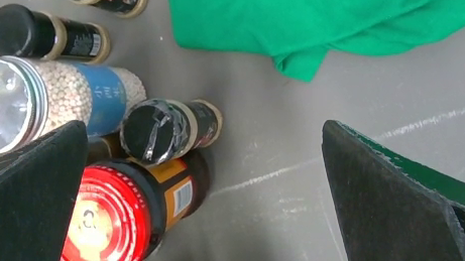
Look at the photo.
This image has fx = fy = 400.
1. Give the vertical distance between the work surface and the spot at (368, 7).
1.7 cm.
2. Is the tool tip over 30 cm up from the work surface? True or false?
False.
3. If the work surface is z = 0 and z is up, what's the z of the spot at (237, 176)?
0.0 cm.
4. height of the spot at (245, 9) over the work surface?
1.9 cm.
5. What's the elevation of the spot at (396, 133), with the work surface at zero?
0.0 cm.
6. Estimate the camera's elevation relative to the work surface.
33.1 cm.
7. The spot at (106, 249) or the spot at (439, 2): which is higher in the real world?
The spot at (106, 249).
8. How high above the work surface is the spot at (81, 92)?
10.0 cm.
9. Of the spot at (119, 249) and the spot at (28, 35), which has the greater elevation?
The spot at (119, 249).
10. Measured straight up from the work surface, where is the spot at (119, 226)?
13.6 cm.
